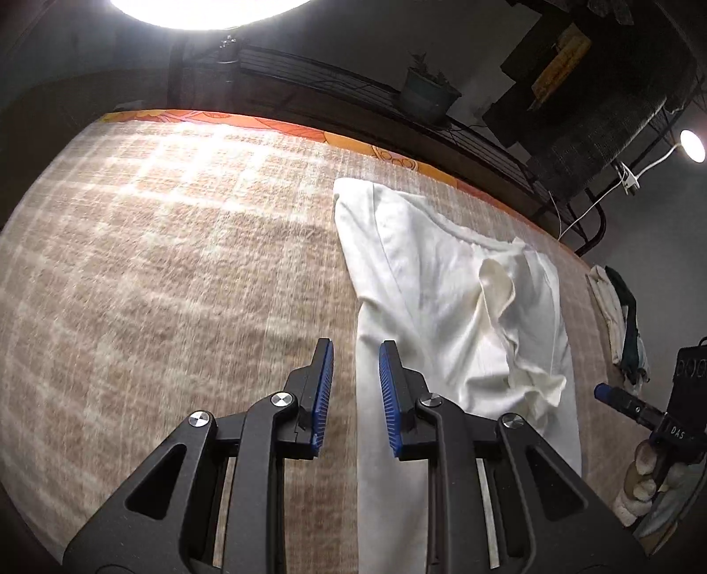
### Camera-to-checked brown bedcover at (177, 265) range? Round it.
About 13 cm.

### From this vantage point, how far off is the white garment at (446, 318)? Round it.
About 17 cm.

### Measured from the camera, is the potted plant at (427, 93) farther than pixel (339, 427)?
Yep.

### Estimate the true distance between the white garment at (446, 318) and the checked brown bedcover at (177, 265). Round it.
About 17 cm.

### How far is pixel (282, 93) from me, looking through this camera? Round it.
About 51 cm.

